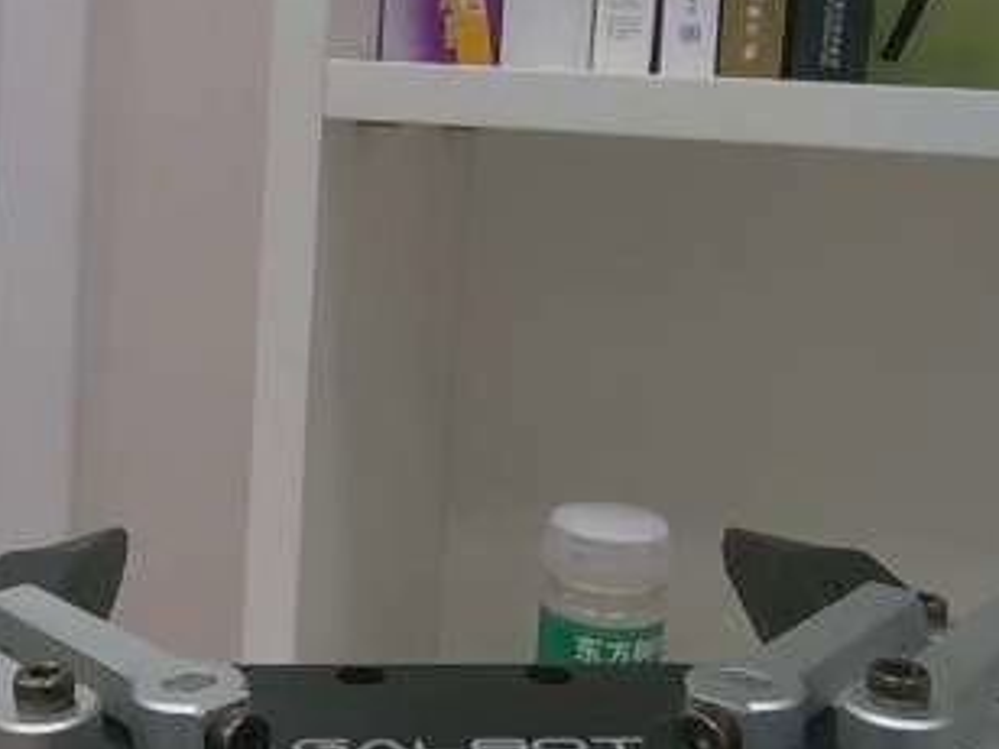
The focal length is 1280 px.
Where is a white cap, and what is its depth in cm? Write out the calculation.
Location: (611, 549)
Edge pixels: (543, 547), (669, 547)
Span in pixels = 669 - 543 = 126 px
Actual span ≈ 4.0 cm
Distance from the camera = focal length · actual span / span in pixels = 1280 · 4.0 / 126 = 40.6 cm
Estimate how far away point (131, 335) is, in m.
0.689
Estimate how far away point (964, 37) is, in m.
0.445
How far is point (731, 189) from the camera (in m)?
0.586
